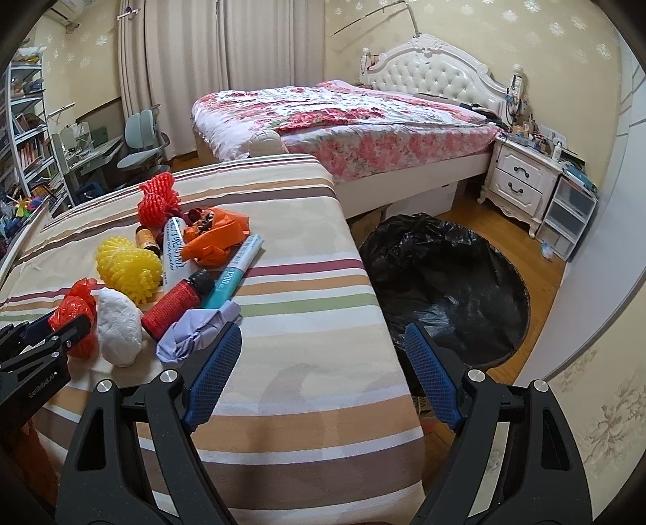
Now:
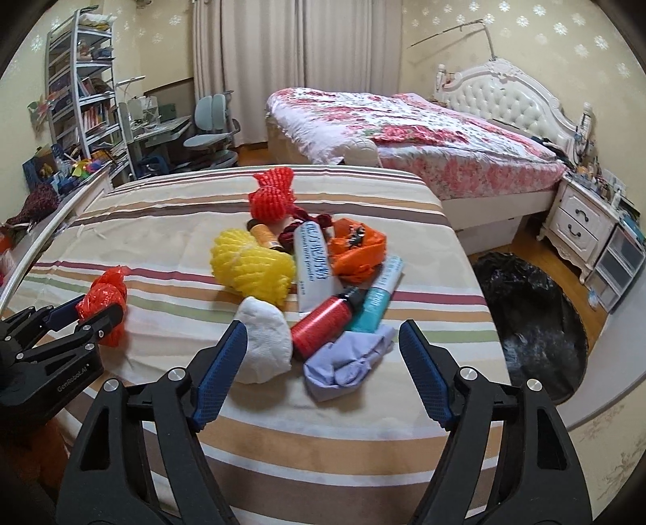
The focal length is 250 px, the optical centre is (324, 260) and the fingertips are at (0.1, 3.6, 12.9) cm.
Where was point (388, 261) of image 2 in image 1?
[246, 240]
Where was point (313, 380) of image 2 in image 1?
[161, 356]
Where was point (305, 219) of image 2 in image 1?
[173, 217]
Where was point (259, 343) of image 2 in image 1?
[110, 325]
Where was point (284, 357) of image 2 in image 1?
[131, 336]
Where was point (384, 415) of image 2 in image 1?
[231, 390]
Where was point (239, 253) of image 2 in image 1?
[112, 256]
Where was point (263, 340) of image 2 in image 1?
[113, 322]
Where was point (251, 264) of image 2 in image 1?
[118, 263]
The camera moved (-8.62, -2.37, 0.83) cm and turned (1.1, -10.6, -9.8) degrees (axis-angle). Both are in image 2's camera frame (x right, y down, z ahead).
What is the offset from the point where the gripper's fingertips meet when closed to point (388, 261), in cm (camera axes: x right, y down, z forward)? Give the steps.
Match in image 1: (246, 240)
Lens distortion: small
Corrected for the turn = (246, 240) rotated by (-1.1, 10.6, 9.8) degrees = (298, 237)
Parallax in x = 298 − 388 = -90 px
Pixels from centre = 298 − 324 = -26 px
Depth = (focal length × move right − pixels from centre × move ahead) ÷ parallax = (250 × (-8.62) − (-26) × 0.83) ÷ (-90) = (-2155 − (-21.58)) ÷ (-90) = -2133.42 ÷ (-90) = 23.7 cm
Right of the camera ≈ 6.3 cm
Down from the camera ≈ 0.1 cm
Offset = (right, down, depth) − fingertips = (6.3, 0.1, 23.7) − (0.1, 3.6, 12.9) = (6.2, -3.5, 10.8) cm
Between the fingers? no
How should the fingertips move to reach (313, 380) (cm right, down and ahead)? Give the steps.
Match in image 1: (161, 356)
Lens distortion: too large to triangulate
Depth ≈ 14.0 cm
Right of the camera ≈ -0.6 cm
Down from the camera ≈ 7.3 cm
Offset = (right, down, depth) − fingertips = (-0.6, 7.3, 14.0) − (0.1, 3.6, 12.9) = (-0.7, 3.7, 1.1) cm
Between the fingers? no
